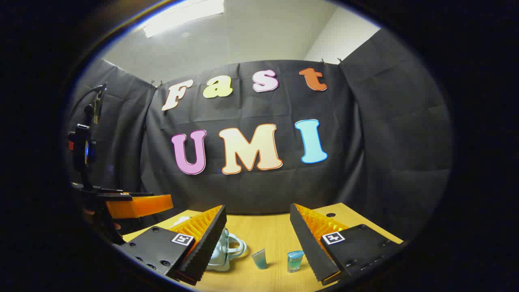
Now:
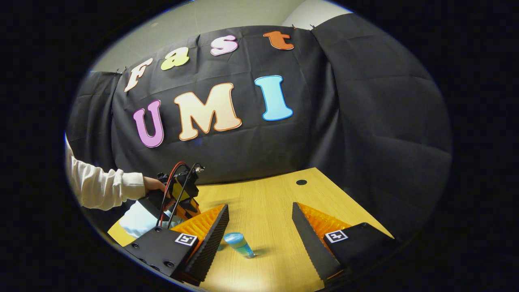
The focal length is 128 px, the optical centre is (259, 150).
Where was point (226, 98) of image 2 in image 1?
[270, 139]
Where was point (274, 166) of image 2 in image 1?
[307, 202]
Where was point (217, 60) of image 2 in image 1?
[259, 97]
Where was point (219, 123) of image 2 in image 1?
[262, 162]
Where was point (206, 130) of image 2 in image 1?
[249, 168]
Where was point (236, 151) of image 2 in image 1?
[275, 188]
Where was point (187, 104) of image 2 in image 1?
[232, 140]
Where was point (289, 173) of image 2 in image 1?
[320, 208]
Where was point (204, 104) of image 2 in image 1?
[249, 142]
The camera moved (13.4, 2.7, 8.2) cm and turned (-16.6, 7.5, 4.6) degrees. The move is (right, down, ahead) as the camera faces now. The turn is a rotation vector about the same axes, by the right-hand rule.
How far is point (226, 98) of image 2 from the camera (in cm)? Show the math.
Same point in image 1: (270, 139)
Lens distortion: too large to triangulate
Depth by eye ≈ 64.0 cm
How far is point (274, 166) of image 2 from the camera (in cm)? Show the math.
Same point in image 1: (307, 202)
Lens distortion: too large to triangulate
Depth by eye ≈ 73.0 cm
